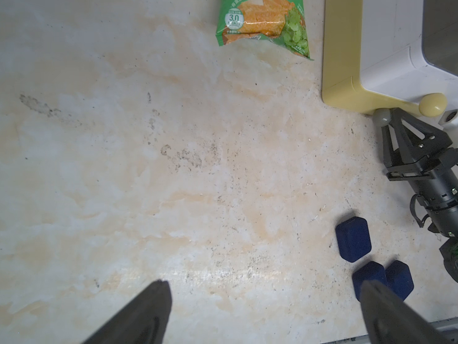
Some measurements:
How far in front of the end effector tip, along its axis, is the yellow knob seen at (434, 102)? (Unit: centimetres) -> 20.7 centimetres
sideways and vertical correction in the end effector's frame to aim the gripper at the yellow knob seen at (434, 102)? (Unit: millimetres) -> right by 222 millimetres, up by 41 millimetres
